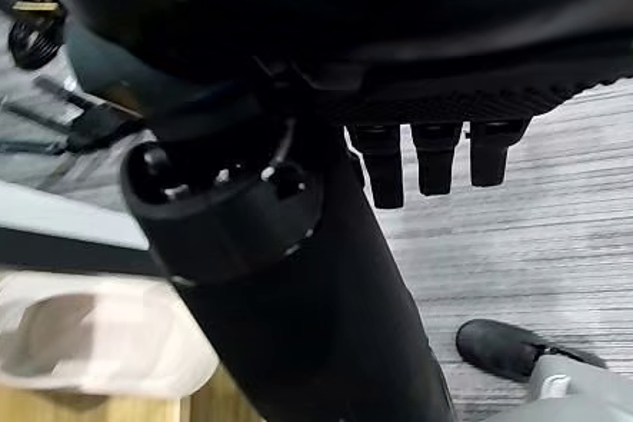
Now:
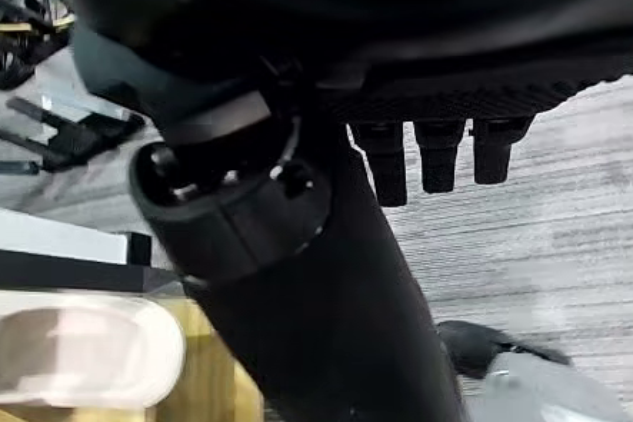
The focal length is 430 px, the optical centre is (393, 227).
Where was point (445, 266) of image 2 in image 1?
[474, 264]
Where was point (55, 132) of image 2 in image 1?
[79, 113]
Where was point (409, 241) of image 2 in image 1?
[437, 236]
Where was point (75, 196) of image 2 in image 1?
[98, 179]
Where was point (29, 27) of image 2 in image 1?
[54, 7]
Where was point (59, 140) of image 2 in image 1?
[83, 122]
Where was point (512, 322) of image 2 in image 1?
[543, 323]
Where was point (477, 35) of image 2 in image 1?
on the gripper
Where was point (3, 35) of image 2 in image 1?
[27, 13]
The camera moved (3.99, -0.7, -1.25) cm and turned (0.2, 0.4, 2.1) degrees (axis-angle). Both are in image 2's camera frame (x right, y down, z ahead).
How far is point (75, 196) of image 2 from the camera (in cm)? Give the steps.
Same point in image 1: (98, 179)
Lens distortion: small
With the camera's turn undone = (98, 179) rotated by (-0.2, -0.4, -2.1) degrees = (92, 191)
Shift in x = 92 - 75 = 17 px
Pixels from centre = 92 - 393 = -301 px
Depth = (focal length × move right - pixels from centre × move ahead) / shift = (430 × 3.99 - (-301) × (-1.25)) / 17 = (1715.7 - 376.25) / 17 = 1339.45 / 17 = 78.8 cm
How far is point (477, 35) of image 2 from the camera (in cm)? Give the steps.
Same point in image 1: it moves with the camera, so can't triangulate
Depth ≈ 4.9 cm
